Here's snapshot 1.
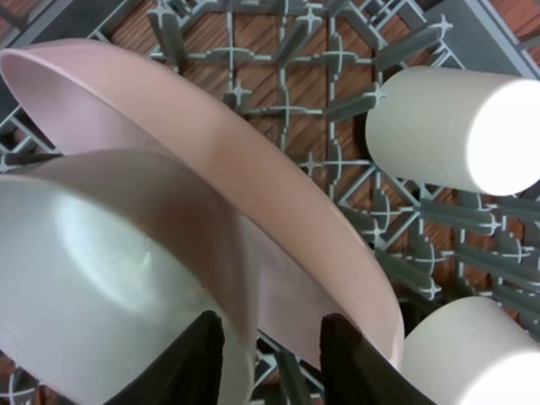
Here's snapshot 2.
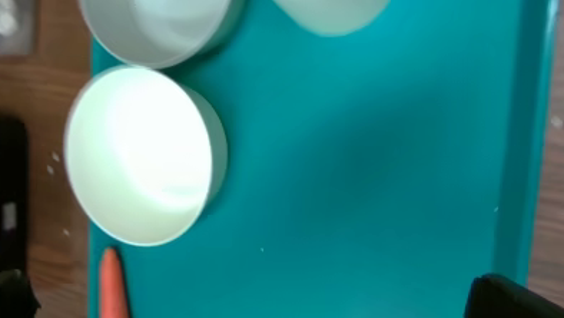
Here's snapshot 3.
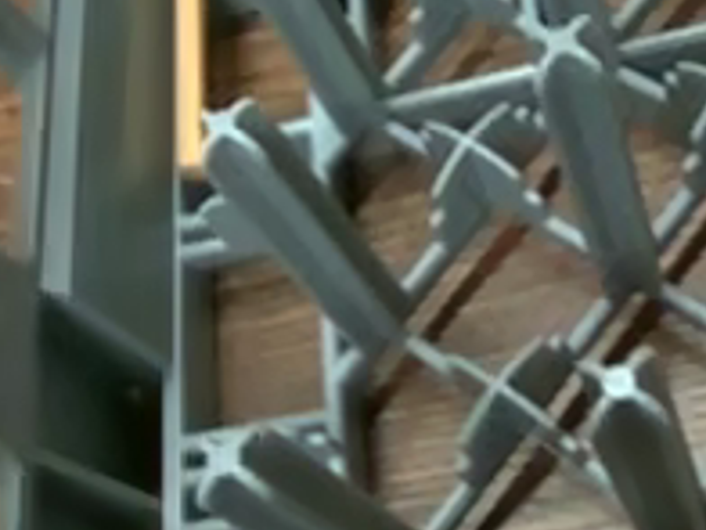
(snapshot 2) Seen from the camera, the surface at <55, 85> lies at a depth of 0.382 m.
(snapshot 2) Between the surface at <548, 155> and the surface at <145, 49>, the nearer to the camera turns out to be the surface at <548, 155>.
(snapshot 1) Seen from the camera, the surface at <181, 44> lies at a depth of 0.223 m.
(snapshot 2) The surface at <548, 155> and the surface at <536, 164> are 0.017 m apart.
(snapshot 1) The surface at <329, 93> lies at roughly 0.273 m from the camera.
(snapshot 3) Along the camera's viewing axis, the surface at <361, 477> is 0.240 m out.
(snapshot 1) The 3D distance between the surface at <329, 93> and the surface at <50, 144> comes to 0.199 m.
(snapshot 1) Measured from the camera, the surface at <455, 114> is 0.182 m away.
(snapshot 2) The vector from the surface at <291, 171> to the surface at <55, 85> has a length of 0.223 m.
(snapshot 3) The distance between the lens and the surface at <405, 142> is 0.265 m.
